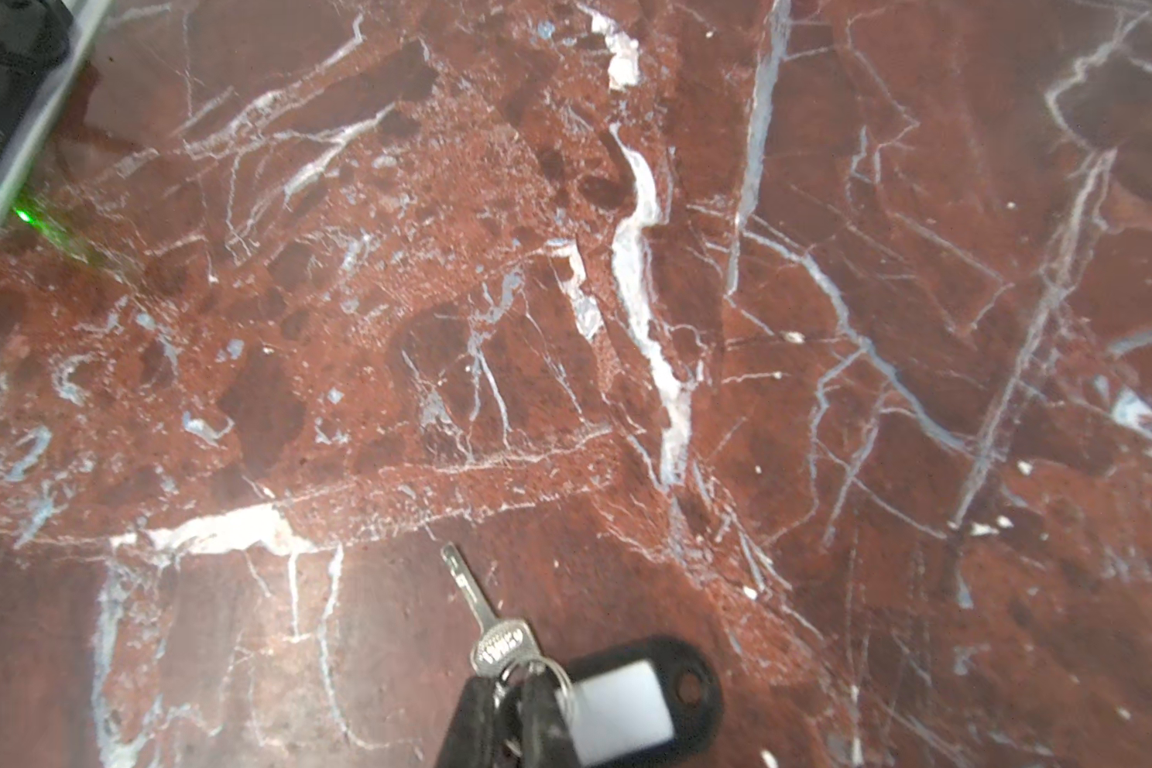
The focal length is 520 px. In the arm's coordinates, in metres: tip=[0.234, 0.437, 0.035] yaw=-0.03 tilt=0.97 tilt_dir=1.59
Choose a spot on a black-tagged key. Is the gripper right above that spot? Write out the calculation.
Black-tagged key: pixel (505, 646)
Spot straight below the gripper: (503, 702)
Error right in the image ≈ 0.001 m
Error up in the image ≈ 0.011 m
Image right, in the arm's axes = (cos(yaw), sin(yaw)) = (cos(-0.03), sin(-0.03)) = (1.000, -0.030)
Image up, in the arm's axes = (-sin(yaw), cos(yaw)) = (0.030, 1.000)
Move = error right × image right + error up × image up = 0.001 × (1.000, -0.030) + 0.011 × (0.030, 1.000) = (0.001, 0.011) m
Target = tip + move = (0.234, 0.437) + (0.001, 0.011) = (0.235, 0.448) m
Distance to move = √(0.001² + 0.011²) = 0.011 m
Lined up (within 0.02 m)? 0.011 < 0.02, so yes
